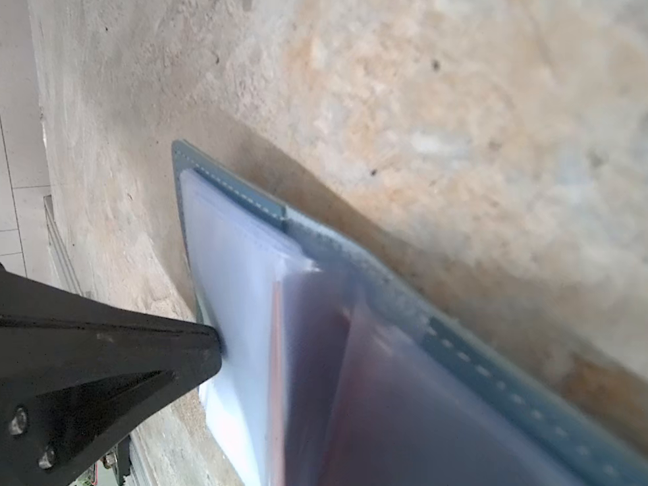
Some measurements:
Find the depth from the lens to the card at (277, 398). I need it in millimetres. 119
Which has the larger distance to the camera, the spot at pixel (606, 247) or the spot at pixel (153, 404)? spot at pixel (153, 404)
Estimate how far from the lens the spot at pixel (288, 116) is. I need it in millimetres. 112
